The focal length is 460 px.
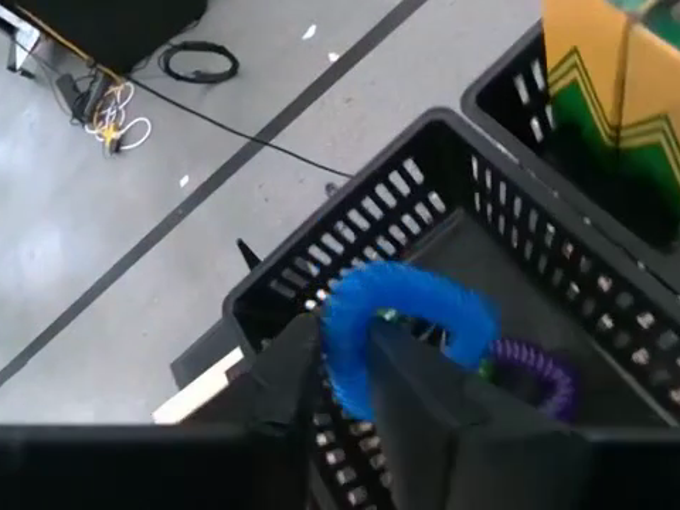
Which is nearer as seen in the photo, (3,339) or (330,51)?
(330,51)

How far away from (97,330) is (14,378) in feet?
1.854

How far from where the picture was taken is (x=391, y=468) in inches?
3.39

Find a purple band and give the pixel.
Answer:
(536, 371)

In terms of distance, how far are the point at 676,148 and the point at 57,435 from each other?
0.461 feet

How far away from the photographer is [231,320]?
0.173 m

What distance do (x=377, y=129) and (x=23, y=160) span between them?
83.37 inches

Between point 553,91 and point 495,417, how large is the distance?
0.418ft

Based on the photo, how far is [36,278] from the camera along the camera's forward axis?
80.24 inches

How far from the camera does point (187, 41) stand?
1921 millimetres

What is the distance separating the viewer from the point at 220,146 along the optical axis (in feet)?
5.571

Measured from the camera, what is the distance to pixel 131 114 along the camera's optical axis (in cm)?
201.6

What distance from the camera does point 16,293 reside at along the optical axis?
2077 mm

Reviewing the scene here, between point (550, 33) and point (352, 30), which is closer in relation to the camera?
point (550, 33)

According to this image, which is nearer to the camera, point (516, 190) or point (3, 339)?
point (516, 190)

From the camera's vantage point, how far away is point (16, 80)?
267.2 cm

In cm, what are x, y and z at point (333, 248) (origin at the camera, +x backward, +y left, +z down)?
(-19.9, 0.3, -0.3)

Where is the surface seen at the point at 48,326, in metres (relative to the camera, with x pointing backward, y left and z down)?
(-1.877, 1.265, 0.311)
